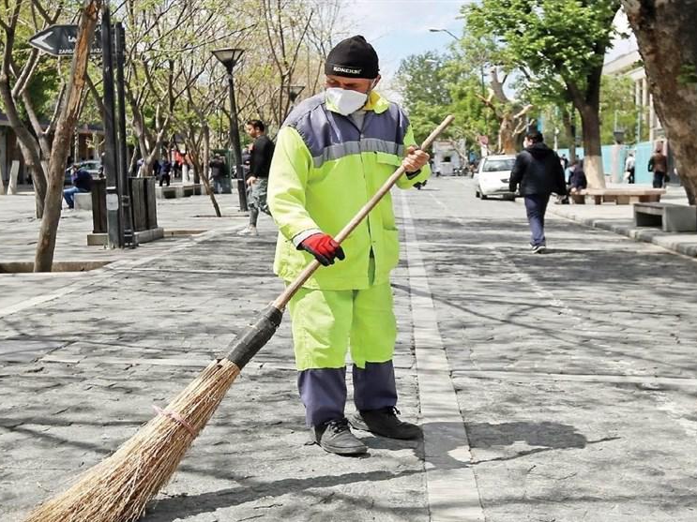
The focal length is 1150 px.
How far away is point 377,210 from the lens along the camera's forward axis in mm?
5133

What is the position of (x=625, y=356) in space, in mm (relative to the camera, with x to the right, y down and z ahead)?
(1817, 628, 7545)

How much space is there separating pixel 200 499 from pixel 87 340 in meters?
3.93

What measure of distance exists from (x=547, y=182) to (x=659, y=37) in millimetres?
3128

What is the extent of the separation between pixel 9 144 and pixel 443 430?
66731mm

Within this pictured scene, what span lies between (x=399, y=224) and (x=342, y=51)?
60.3 ft

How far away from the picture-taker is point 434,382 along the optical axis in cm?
658

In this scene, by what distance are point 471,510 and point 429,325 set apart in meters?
4.73

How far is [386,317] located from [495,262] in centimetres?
946

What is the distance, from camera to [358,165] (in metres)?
5.08

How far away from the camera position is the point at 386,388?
5.18 m

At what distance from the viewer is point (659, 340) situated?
27.0 feet

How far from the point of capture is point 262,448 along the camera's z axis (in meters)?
5.07

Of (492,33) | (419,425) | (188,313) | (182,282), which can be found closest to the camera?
(419,425)

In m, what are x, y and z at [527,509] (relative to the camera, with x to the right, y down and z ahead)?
(0.66, 0.92, 4.23)

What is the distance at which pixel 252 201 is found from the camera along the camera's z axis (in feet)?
57.8

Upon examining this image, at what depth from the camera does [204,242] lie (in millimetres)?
17550

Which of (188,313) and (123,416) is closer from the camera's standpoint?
(123,416)

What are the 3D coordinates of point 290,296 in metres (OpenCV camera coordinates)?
(-0.23, 0.14, 4.64)

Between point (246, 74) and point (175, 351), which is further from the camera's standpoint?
point (246, 74)

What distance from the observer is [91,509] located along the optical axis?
12.6 ft

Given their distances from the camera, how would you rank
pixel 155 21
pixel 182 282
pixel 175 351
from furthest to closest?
pixel 155 21, pixel 182 282, pixel 175 351

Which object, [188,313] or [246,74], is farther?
[246,74]
